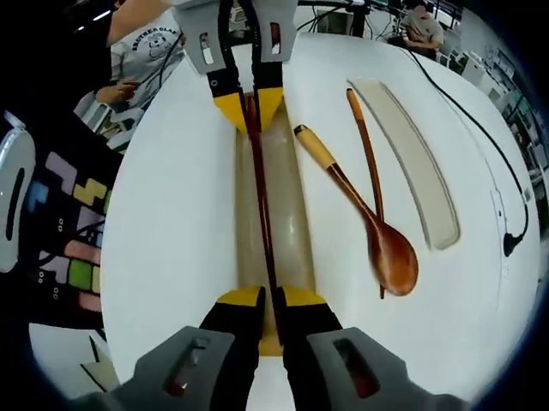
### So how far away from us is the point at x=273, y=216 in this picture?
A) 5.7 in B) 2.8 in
A)

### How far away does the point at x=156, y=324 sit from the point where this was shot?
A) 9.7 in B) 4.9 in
B)

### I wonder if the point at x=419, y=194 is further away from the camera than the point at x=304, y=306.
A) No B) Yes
B)

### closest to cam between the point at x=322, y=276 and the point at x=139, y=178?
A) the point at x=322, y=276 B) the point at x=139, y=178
A)

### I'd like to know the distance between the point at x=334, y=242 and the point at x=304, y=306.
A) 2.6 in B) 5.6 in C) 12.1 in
A)

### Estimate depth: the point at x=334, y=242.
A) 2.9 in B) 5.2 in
B)

